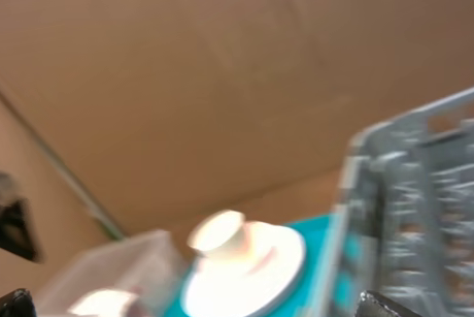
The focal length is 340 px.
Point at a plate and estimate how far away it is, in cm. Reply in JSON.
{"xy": [248, 274], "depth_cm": 42.0}
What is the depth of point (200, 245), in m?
0.448
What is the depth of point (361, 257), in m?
0.312
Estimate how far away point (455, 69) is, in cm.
47.6
